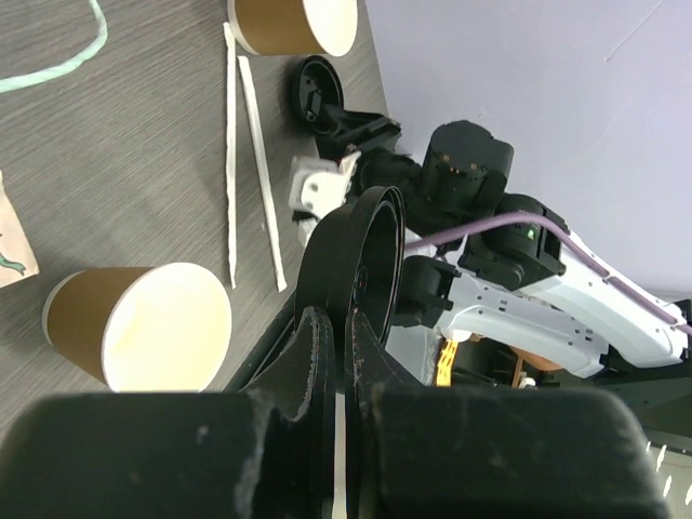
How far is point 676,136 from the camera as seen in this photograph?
0.596 meters

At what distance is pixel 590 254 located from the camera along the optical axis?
41.2cm

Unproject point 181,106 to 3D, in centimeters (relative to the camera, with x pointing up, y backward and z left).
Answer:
(12.6, -34.4, 13.5)

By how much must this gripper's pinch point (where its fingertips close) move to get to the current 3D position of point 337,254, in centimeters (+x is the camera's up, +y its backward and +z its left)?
(2.1, 0.2, 0.0)

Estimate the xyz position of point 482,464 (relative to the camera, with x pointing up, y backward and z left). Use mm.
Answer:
(-15, -31, -10)

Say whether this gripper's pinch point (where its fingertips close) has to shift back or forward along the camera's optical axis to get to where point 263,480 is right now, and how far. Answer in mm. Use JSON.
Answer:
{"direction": "back", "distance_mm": 115}

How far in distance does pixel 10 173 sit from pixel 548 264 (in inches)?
15.82

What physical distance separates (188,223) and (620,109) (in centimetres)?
60.8

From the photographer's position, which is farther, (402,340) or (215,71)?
(402,340)

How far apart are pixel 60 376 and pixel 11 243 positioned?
158 mm

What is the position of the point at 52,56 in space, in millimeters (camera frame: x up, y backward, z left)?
(127, -259, 182)

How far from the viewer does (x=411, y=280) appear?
21.01 inches

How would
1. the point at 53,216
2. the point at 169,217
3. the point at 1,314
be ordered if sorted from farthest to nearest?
1. the point at 169,217
2. the point at 53,216
3. the point at 1,314

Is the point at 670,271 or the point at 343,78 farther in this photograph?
the point at 670,271

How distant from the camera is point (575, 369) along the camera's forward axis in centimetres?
50.0

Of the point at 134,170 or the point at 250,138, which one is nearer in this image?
the point at 134,170

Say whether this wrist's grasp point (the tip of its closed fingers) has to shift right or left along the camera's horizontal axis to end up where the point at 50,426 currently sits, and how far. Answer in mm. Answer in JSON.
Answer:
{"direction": "left", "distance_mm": 19}

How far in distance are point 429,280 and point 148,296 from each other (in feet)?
1.201

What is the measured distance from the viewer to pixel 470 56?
63.7 cm

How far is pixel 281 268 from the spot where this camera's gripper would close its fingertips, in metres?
0.334

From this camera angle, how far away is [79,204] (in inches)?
11.08

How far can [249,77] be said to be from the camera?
1.327ft

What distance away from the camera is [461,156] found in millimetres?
332

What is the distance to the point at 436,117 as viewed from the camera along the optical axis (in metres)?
0.727

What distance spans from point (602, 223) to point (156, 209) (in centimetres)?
71.4

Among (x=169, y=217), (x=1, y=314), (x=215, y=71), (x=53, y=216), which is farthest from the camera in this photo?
(x=215, y=71)

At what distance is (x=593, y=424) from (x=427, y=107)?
750mm
